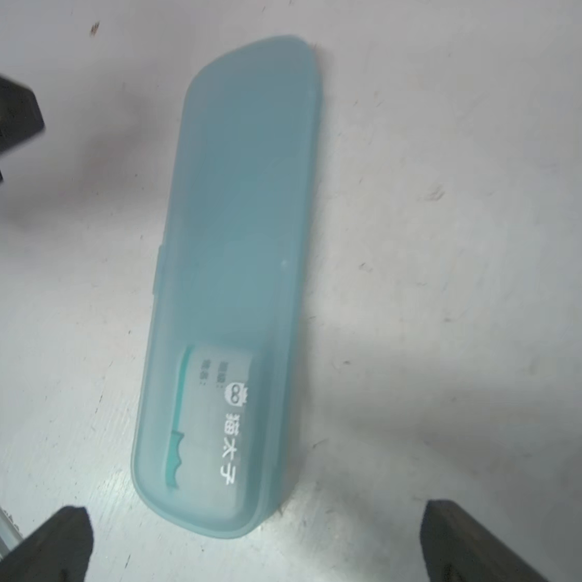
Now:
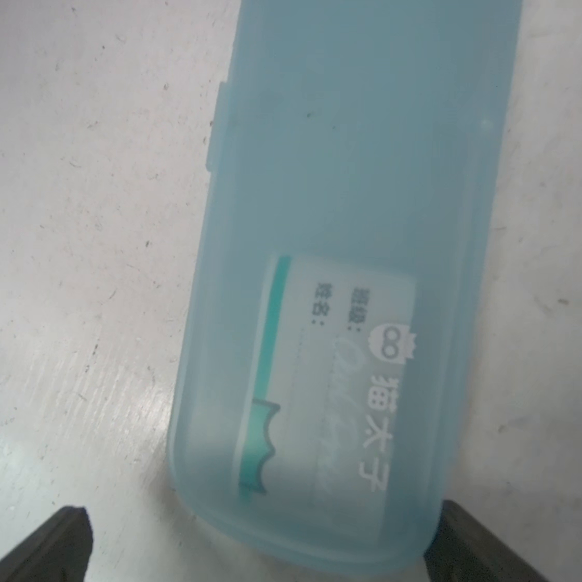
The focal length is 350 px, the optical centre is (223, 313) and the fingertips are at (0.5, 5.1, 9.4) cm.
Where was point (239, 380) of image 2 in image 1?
[165, 420]
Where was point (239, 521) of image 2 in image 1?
[167, 508]
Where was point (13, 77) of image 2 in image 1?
[66, 234]
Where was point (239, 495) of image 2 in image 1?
[166, 491]
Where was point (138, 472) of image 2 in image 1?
[120, 477]
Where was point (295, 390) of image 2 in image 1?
[191, 424]
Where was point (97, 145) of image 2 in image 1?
[106, 273]
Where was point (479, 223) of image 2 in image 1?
[285, 318]
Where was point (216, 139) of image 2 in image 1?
[157, 278]
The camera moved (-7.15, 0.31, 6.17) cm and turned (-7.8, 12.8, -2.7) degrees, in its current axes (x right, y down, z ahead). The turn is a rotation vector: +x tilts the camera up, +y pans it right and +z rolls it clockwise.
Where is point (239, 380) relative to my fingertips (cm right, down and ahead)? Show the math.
Same point in image 1: (165, 420)
Lens distortion: small
With the camera's turn undone = (165, 420) rotated by (7.8, -12.8, 2.7) degrees = (79, 370)
Shift in x = 79 - 239 = -160 px
Pixels from centre = 79 - 223 = -144 px
Depth = (focal length * move right - pixels from centre * move ahead) / shift = (350 * (-7.15) - (-144) * 6.17) / (-160) = (-2502.5 - (-888.48)) / (-160) = -1614.02 / (-160) = 10.1 cm
Right of the camera = (x - centre x) * depth / focal length = (239 - 223) * 10.1 / 350 = 0.5 cm
Down from the camera = (y - centre y) * depth / focal length = (380 - 313) * 10.1 / 350 = 1.9 cm
From the fingertips = (right, down, depth) - fingertips = (0.5, 1.9, 10.1) - (0.5, 5.1, 9.4) = (0.0, -3.2, 0.7) cm
Would the fingertips close on that exact spot? no
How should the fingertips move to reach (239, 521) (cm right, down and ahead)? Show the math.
Same point in image 1: (167, 508)
Lens distortion: small
With the camera's turn undone = (167, 508) rotated by (7.8, -12.8, 2.7) degrees = (81, 455)
Shift in x = 81 - 239 = -158 px
Pixels from centre = 81 - 223 = -142 px
Depth = (focal length * move right - pixels from centre * move ahead) / shift = (350 * (-7.15) - (-142) * 6.17) / (-158) = (-2502.5 - (-876.14)) / (-158) = -1626.36 / (-158) = 10.3 cm
Right of the camera ≈ 0.5 cm
Down from the camera ≈ 5.7 cm
From the fingertips = (right, down, depth) - fingertips = (0.5, 5.7, 10.3) - (0.5, 5.1, 9.4) = (0.0, 0.6, 0.9) cm
Would the fingertips close on that exact spot? yes
